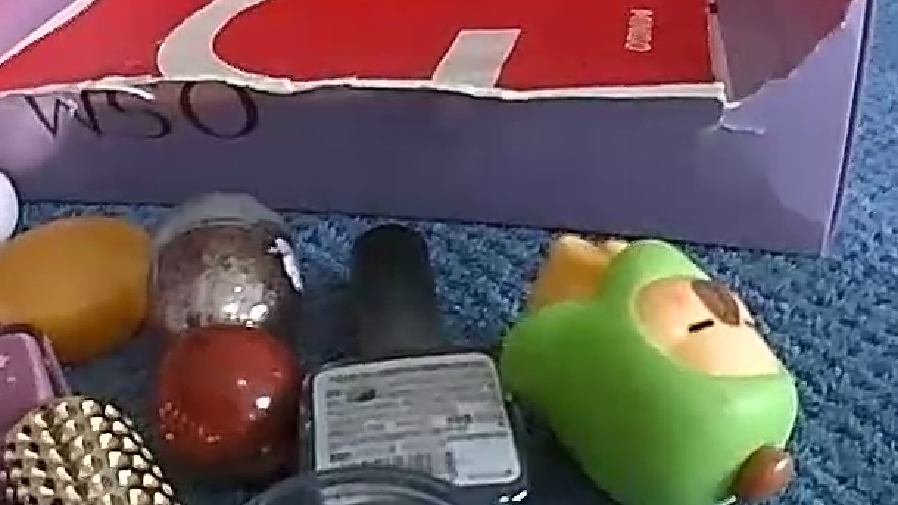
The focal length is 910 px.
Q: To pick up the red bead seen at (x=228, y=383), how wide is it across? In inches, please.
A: 0.9 in
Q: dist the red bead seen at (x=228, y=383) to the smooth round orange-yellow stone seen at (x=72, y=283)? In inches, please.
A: It comes to 2.2 in.
